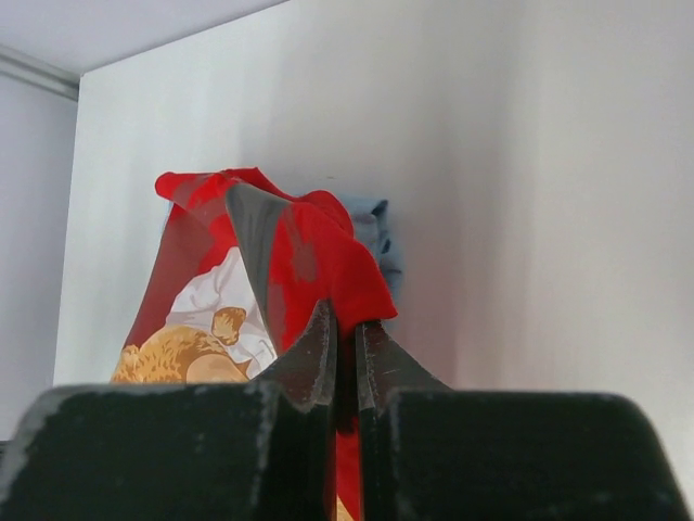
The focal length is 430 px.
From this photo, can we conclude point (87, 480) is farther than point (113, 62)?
No

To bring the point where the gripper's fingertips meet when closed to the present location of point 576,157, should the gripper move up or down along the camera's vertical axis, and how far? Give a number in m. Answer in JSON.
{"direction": "up", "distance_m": 0.084}

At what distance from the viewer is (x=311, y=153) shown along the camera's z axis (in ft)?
1.25

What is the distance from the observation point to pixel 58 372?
58.0cm

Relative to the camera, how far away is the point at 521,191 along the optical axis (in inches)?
11.39

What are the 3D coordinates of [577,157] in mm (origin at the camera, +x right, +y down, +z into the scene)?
(153, -67, 273)

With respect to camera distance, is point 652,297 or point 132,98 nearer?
point 652,297

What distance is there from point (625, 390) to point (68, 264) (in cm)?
65.8

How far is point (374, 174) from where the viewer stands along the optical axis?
1.137 ft

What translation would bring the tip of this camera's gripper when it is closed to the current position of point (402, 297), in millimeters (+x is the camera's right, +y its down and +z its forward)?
(44, 12, 170)

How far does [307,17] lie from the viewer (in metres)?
0.39

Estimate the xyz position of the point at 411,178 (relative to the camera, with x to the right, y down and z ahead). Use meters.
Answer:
(0.051, -0.064, 0.330)

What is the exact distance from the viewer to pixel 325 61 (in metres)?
0.38

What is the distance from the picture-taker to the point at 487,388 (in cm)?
28.3

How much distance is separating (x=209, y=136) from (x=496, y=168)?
11.92 inches

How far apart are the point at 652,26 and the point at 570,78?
0.168 feet

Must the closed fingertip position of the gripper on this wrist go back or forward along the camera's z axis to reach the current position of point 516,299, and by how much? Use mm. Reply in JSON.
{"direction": "forward", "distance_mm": 134}

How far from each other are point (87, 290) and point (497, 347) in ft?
1.72

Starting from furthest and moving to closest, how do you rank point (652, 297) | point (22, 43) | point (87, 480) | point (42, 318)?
1. point (42, 318)
2. point (22, 43)
3. point (652, 297)
4. point (87, 480)

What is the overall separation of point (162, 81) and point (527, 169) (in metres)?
0.43

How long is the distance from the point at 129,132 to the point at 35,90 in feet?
0.65

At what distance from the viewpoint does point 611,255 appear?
0.847 ft

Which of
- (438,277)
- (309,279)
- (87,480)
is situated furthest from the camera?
(438,277)

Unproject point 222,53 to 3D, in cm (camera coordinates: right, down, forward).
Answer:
(-13.3, -22.2, 44.8)

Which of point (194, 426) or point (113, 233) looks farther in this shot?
point (113, 233)

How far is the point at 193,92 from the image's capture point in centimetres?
46.9

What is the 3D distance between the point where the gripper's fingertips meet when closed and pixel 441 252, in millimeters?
177
